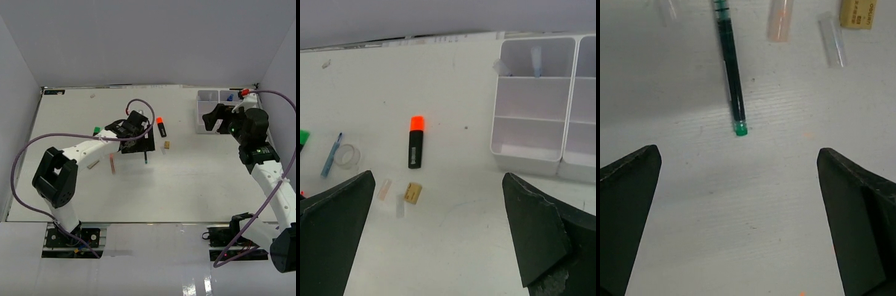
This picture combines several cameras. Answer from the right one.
Measured at the fingertips, my distance to the tan block near <859, 4> is 0.144 m.
The short pink cap near <782, 11> lies ahead of the gripper tips, along the gripper axis, by 0.111 m.
The lateral offset of the short pink cap near <782, 11> from the gripper fingertips is 0.029 m to the right.
